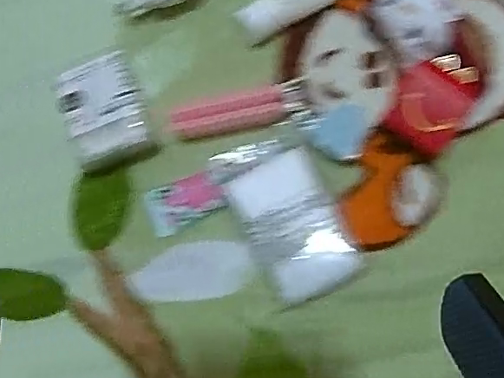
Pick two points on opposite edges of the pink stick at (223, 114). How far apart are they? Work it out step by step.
True size ≈ 8.5 cm
Edge pixels: (168, 127), (284, 101)
Size in the image = sqrt((284 - 168)^2 + (127 - 101)^2) = 119 px
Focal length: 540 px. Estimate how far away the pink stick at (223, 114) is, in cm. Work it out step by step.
Depth = focal length * true size / size in the image = 540 * 8.5 / 119 = 38.6 cm
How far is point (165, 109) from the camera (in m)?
0.405
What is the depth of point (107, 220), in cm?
38.8
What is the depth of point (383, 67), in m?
0.399
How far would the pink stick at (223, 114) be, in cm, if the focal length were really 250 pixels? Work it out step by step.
Depth = focal length * true size / size in the image = 250 * 8.5 / 119 = 17.9 cm
